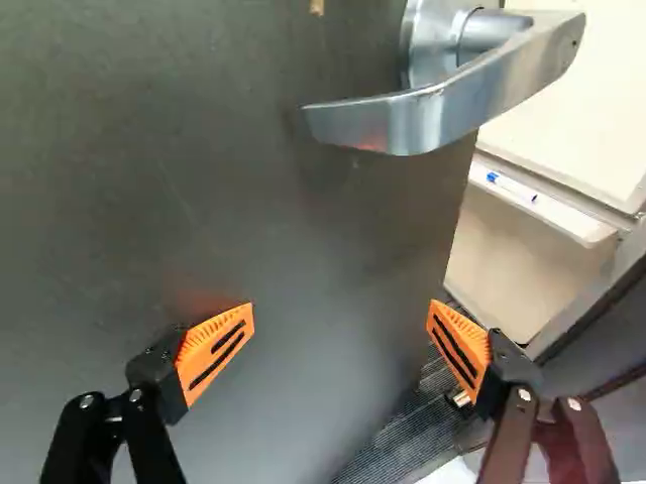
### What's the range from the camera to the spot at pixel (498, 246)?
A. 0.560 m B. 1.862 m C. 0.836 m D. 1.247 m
C

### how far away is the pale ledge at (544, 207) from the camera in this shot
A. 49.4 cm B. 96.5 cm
A

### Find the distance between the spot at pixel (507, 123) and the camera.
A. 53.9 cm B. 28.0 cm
A

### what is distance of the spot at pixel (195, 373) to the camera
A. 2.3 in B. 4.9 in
B

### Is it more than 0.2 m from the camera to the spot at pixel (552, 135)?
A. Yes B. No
A

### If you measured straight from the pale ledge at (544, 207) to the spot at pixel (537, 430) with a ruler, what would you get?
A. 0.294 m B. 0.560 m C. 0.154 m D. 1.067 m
B

